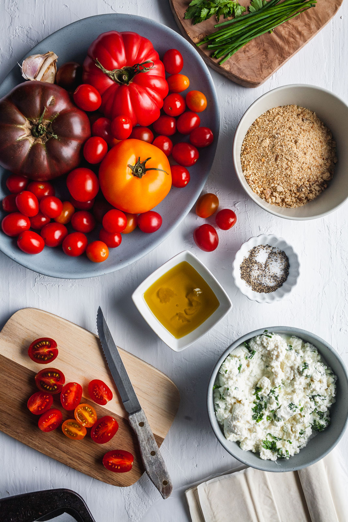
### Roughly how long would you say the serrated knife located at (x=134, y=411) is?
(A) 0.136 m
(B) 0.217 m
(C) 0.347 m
(B)

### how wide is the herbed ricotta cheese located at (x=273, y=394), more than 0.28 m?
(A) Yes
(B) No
(B)

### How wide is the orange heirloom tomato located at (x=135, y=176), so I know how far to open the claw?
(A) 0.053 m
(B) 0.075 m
(B)

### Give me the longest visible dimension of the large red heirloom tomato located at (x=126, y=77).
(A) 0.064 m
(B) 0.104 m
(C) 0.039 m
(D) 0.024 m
(B)

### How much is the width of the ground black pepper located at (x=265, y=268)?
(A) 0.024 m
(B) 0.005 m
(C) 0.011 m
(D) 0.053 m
(D)

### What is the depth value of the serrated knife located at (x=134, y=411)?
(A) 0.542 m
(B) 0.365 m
(A)

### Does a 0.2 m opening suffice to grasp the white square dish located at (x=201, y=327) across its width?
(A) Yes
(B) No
(A)

